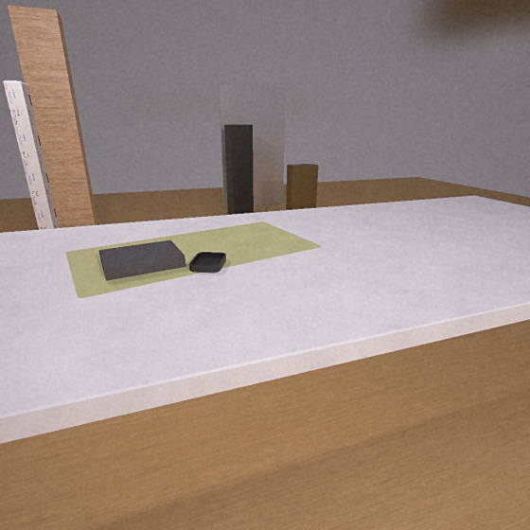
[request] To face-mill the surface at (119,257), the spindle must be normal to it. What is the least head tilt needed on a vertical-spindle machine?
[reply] 0 deg
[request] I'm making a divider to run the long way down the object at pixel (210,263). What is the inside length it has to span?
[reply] 61 millimetres
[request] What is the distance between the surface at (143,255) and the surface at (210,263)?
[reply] 110 millimetres
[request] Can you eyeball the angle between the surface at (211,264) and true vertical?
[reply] 84 deg
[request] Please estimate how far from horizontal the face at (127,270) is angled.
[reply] 89 deg
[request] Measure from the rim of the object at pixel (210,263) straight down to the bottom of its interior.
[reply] 8 millimetres
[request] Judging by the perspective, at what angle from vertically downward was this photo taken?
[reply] 68 deg
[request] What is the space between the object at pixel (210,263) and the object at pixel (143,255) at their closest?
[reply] 9 millimetres
